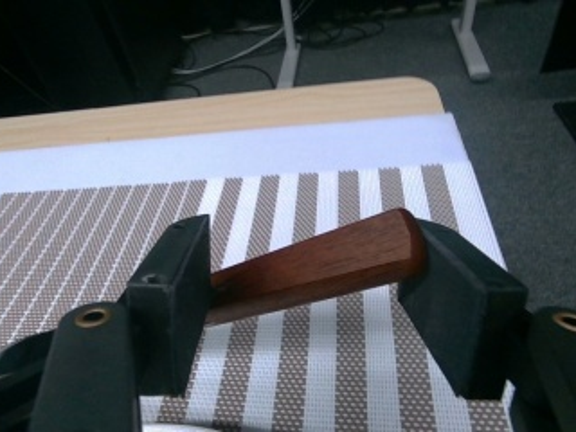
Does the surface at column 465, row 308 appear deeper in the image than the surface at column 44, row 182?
No
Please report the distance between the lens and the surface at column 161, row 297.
69 millimetres
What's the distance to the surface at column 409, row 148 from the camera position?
238 millimetres
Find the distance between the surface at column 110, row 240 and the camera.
219 millimetres
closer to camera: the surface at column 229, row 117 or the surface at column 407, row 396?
The surface at column 407, row 396
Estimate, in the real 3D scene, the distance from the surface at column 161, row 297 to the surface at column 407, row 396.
113 millimetres
